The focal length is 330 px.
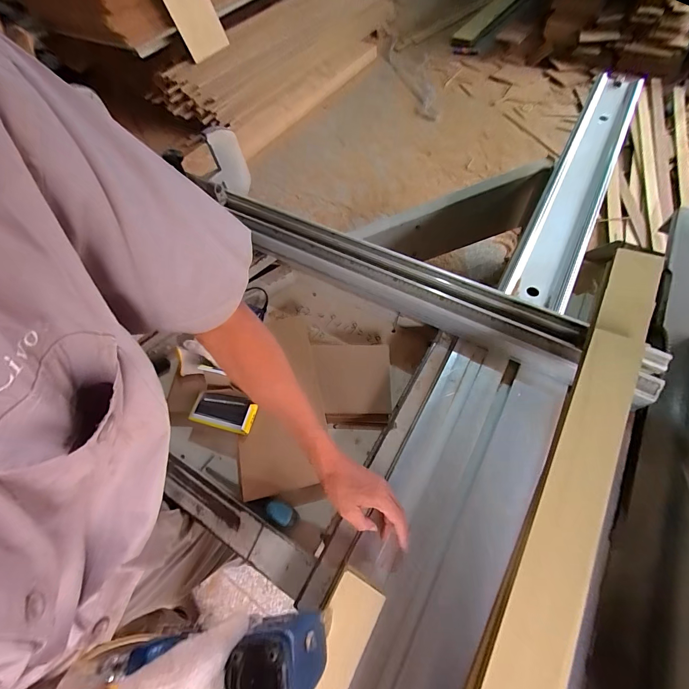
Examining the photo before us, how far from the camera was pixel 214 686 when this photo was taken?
0.986 ft

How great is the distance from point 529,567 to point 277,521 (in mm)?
377

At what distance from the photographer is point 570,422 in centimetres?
44.9

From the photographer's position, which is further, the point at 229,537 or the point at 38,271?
the point at 229,537

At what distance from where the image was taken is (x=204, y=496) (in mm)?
585

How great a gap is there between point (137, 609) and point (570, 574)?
61.9 cm

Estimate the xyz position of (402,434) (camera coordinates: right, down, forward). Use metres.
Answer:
(0.102, 0.158, 0.588)

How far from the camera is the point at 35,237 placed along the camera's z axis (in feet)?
0.597

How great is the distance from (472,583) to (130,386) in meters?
0.498

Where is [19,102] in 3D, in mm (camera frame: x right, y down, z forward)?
(-159, -118, 163)

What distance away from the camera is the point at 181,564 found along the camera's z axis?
61.6 cm

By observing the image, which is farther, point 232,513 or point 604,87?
point 604,87

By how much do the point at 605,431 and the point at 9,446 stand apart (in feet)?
1.953

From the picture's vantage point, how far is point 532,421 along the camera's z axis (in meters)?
0.574

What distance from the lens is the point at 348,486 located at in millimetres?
457

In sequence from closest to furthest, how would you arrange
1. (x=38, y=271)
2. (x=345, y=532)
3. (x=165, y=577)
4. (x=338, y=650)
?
(x=38, y=271) < (x=338, y=650) < (x=345, y=532) < (x=165, y=577)

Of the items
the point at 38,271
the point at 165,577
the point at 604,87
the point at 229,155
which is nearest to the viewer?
the point at 38,271

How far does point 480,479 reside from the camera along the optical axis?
0.547 meters

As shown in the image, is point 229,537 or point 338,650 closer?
point 338,650

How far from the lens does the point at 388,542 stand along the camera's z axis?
0.507m

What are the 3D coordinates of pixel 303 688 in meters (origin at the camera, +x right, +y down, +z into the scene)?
(-0.037, 0.309, 0.301)

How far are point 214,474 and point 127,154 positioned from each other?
570 millimetres

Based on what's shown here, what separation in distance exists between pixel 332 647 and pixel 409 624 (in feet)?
0.357
